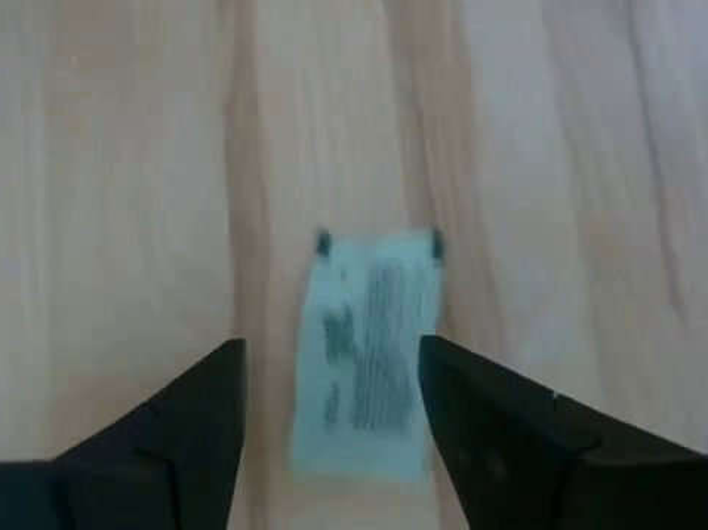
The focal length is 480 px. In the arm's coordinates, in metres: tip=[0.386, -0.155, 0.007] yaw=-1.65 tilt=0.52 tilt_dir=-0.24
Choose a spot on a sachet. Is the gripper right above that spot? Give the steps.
Sachet: at (368, 350)
Going straight down, the gripper lands at: (323, 351)
Error right in the image ≈ 0.010 m
Error up in the image ≈ 0.000 m
Image right, in the arm's axes = (cos(yaw), sin(yaw)) = (cos(-1.65), sin(-1.65)) = (-0.079, -0.997)
Image up, in the arm's axes = (-sin(yaw), cos(yaw)) = (0.997, -0.079)
Move = error right × image right + error up × image up = 0.010 × (-0.079, -0.997) + 0.000 × (0.997, -0.079) = (-0.001, -0.010) m
New position = tip + move = (0.386, -0.155) + (-0.001, -0.010) = (0.385, -0.165) m
Length of the move = √((-0.001)² + (-0.010)²) = 0.010 m
Lined up (within 0.02 m)? 0.010 < 0.02, so yes
